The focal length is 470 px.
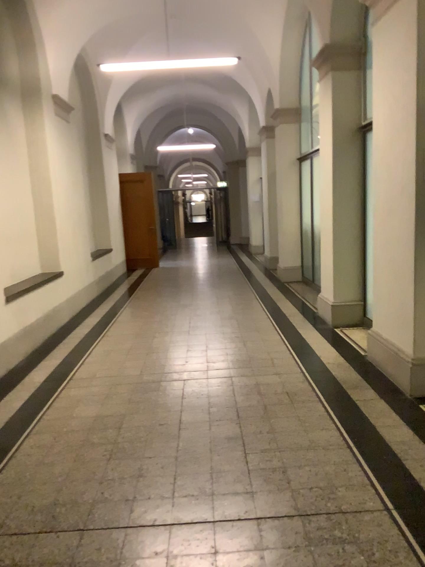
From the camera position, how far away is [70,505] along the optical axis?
2.34 m

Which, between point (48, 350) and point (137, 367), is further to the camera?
point (48, 350)

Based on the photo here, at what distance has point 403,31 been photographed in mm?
3191

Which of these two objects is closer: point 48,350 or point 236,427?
point 236,427

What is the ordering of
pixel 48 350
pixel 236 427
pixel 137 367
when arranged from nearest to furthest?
pixel 236 427 < pixel 137 367 < pixel 48 350

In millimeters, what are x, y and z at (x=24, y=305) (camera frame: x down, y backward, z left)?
(247, -4879, 1962)

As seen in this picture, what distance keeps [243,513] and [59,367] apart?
2.66 meters

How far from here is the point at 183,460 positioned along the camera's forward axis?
8.82 ft

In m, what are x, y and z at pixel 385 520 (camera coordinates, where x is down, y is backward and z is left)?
(1.07, -2.11, -0.77)

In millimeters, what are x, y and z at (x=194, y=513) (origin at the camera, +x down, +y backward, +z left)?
(1096, -2223, 88)

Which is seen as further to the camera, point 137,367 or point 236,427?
point 137,367

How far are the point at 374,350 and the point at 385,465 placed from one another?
1.61m

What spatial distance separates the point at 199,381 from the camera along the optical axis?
3.89 metres

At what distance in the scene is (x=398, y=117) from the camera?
3.39m

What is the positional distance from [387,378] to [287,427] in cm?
112

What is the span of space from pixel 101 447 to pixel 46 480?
401mm

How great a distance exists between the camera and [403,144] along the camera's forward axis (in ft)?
11.1

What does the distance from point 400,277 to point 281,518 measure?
2.11 m

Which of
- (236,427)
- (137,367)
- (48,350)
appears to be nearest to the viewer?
(236,427)

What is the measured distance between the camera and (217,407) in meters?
3.37

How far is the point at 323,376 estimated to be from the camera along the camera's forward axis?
383 cm

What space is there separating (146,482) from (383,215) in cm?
263

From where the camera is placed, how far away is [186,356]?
451 cm
